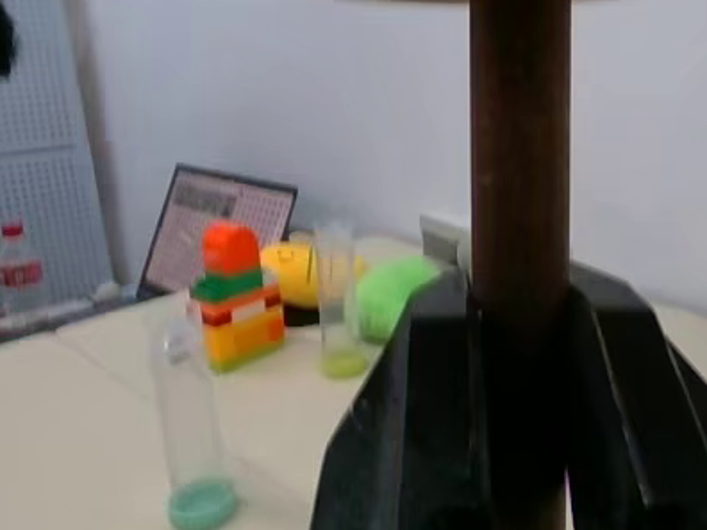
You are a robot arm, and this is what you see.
The estimated width of the coloured block tower is 6.5 cm.
Judging from the image, the coloured block tower is about 11.6 cm long.
The distance between the lens and the green plush is 59.6 cm.
